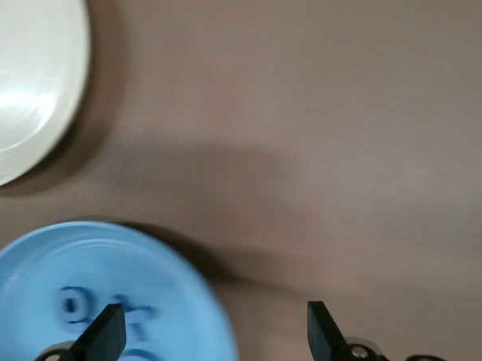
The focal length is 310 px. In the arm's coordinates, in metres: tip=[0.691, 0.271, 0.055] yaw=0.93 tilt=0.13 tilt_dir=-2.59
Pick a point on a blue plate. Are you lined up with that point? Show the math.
Blue plate: pixel (54, 278)
Where the gripper would land: (230, 272)
Error right in the picture ≈ -0.129 m
Error up in the picture ≈ -0.005 m
Picture right, in the arm's axes = (cos(yaw), sin(yaw)) = (cos(0.93), sin(0.93)) = (0.598, 0.802)
Picture up, in the arm's axes = (-sin(yaw), cos(yaw)) = (-0.802, 0.598)
Move = error right · picture right + error up · picture up = -0.129 · (0.598, 0.802) + (-0.005) · (-0.802, 0.598) = (-0.073, -0.106) m
New position = tip + move = (0.691, 0.271) + (-0.073, -0.106) = (0.618, 0.165) m
Distance to move = √((-0.073)² + (-0.106)²) = 0.129 m
Lined up (within 0.02 m)? 0.129 ≥ 0.02, so no
